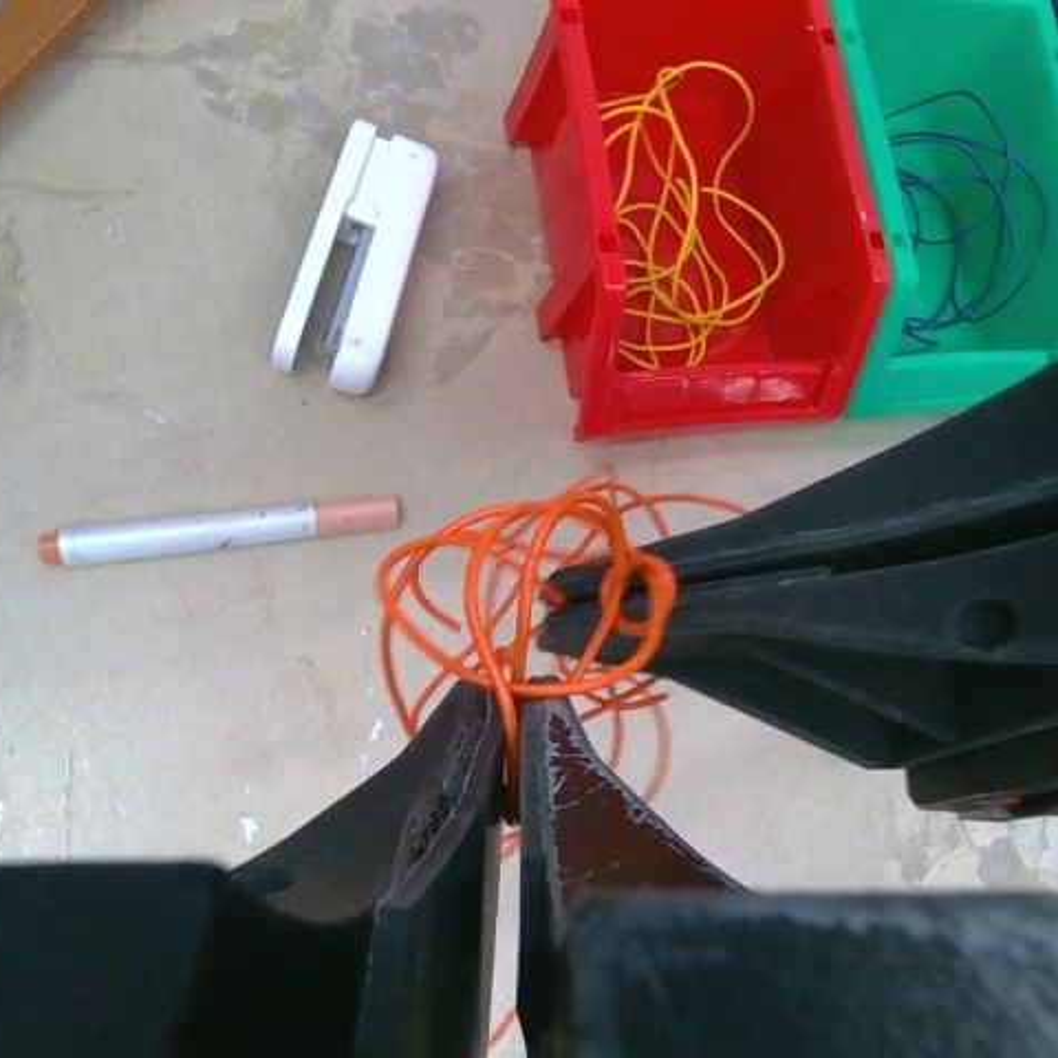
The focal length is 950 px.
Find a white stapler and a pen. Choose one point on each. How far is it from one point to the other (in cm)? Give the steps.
White stapler: at (358, 254), depth ~ 35.9 cm
Pen: at (214, 530), depth ~ 33.7 cm
Difference across the image ~ 11.4 cm
Depth difference = 35.9 - 33.7 = 2.2 cm
Straight-line distance = sqrt(difference across the image**2 + depth difference**2) = sqrt(11.4**2 + 2.2**2) = 11.6 cm
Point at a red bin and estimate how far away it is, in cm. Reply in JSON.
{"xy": [710, 400], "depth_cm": 37.5}
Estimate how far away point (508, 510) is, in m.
0.19
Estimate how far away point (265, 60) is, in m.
0.39
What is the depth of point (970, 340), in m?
0.46
